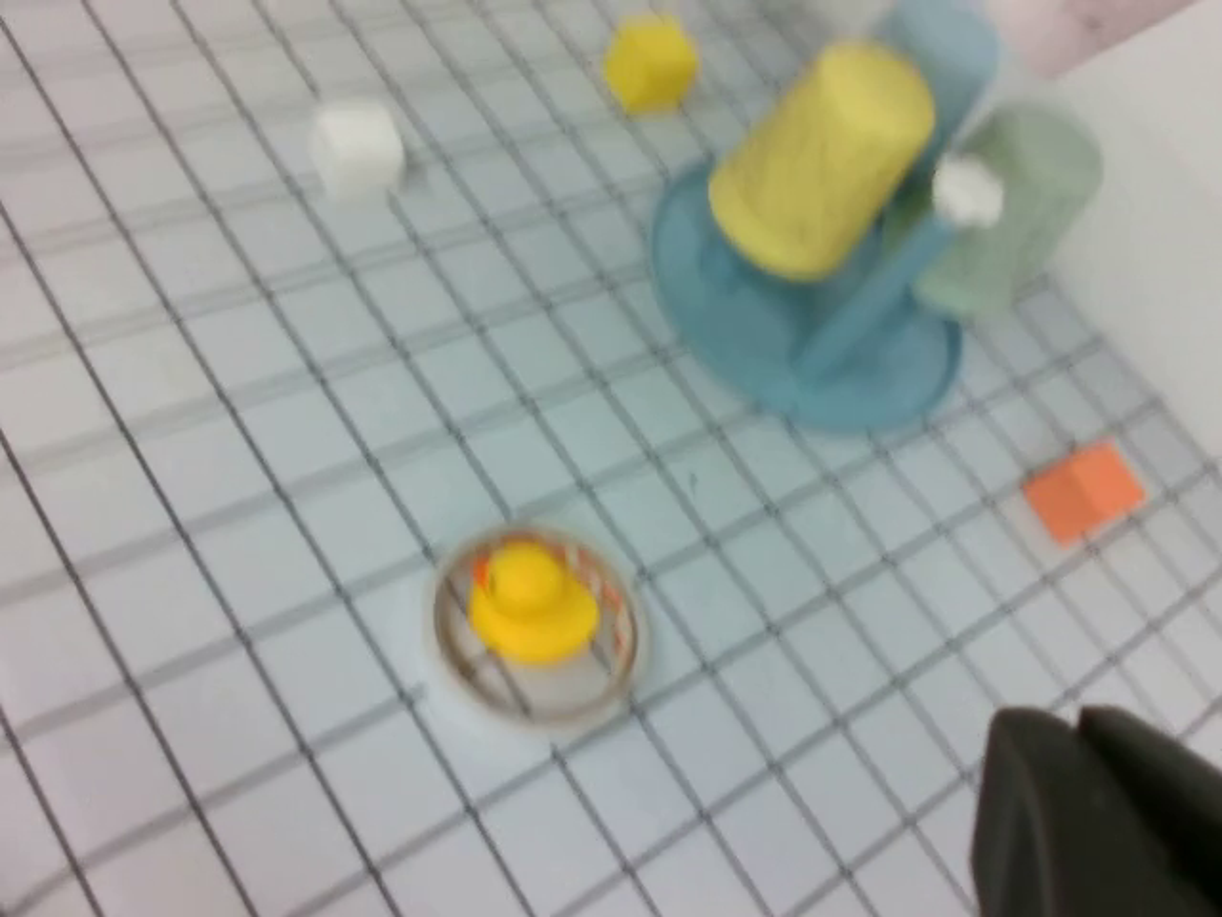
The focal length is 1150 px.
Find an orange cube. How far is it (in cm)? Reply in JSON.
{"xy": [1089, 488], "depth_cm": 58.3}
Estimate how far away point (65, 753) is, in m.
0.384
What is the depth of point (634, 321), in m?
0.570
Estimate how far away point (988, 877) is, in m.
0.111
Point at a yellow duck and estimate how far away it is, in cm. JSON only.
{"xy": [531, 612], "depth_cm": 43.5}
